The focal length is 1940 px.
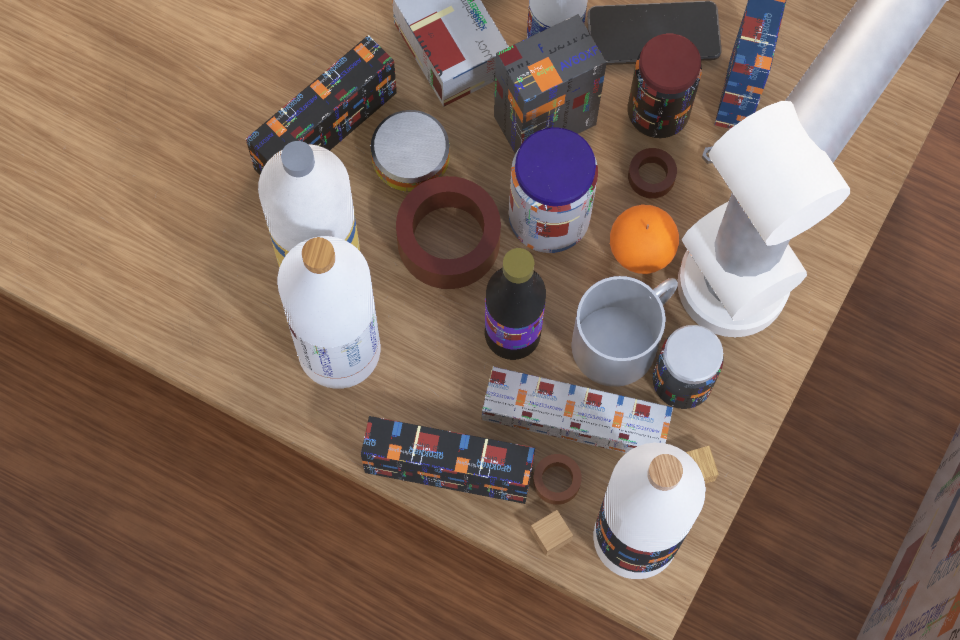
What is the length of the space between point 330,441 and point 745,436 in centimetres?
43.5

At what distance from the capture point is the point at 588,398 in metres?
2.007

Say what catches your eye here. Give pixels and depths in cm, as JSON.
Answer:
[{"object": "jar", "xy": [664, 85], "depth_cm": 201.1}, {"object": "box", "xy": [447, 459], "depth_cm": 193.8}]

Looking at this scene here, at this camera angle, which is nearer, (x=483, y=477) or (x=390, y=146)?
(x=483, y=477)

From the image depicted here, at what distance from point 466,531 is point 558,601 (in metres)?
0.706

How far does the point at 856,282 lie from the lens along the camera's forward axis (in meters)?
2.820

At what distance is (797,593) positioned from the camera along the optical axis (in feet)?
8.812

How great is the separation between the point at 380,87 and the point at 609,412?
0.432m

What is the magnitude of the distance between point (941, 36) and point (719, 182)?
1.016 ft

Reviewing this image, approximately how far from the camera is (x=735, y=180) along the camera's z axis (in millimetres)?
1755

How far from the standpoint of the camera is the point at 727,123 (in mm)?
2127

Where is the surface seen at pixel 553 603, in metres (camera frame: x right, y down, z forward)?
(0.101, 0.391, 2.679)

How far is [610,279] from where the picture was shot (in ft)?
6.507

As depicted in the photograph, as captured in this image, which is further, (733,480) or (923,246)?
(923,246)

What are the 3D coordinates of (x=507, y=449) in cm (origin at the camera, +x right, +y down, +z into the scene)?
(2.7, 12.9, 194.1)

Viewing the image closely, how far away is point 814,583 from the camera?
8.826 ft

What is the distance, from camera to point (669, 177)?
210.2 cm

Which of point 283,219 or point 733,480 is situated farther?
point 733,480
